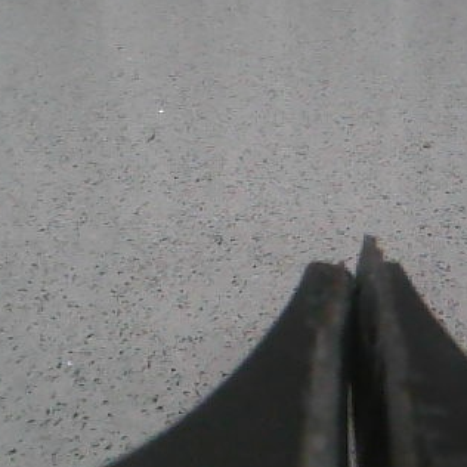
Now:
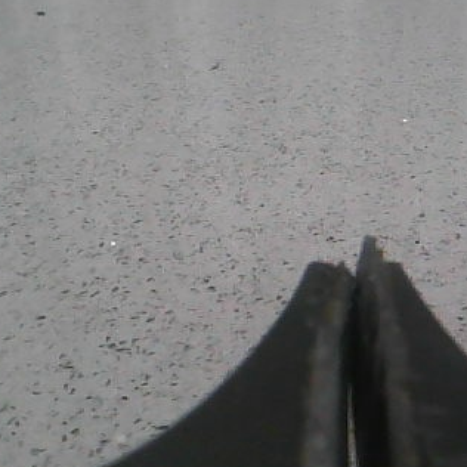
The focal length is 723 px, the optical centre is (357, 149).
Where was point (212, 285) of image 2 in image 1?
[158, 402]
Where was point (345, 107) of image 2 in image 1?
[274, 179]
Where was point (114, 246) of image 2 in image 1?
[67, 363]
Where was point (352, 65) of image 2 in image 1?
[281, 126]
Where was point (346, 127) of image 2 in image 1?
[275, 206]
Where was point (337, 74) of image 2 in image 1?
[267, 138]
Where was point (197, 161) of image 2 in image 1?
[138, 256]
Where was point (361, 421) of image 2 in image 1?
on the gripper
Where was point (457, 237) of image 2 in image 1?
hidden
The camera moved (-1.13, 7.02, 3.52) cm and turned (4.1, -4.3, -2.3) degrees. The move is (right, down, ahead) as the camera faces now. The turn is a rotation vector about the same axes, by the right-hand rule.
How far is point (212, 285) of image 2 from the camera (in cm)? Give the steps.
Match in image 1: (158, 402)
Lens distortion: small
Corrected for the turn = (158, 402) rotated by (-4.1, 4.3, 2.3) degrees = (200, 449)
Disparity in y = 449 - 285 = 164 px
Pixels from centre = 449 - 149 = 300 px
Depth = (focal length × move down - pixels from centre × move ahead) / disparity = (723 × 7.02 - 300 × 3.52) / 164 = (5075.46 - 1056) / 164 = 4019.46 / 164 = 24.5 cm
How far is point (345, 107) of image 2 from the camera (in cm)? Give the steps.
Match in image 1: (274, 179)
Lens distortion: small
Corrected for the turn = (274, 179) rotated by (-4.1, 4.3, 2.3) degrees = (326, 228)
Disparity in y = 228 - 107 = 121 px
Pixels from centre = 228 - 149 = 79 px
Depth = (focal length × move down - pixels from centre × move ahead) / disparity = (723 × 7.02 - 79 × 3.52) / 121 = (5075.46 - 278.08) / 121 = 4797.38 / 121 = 39.6 cm
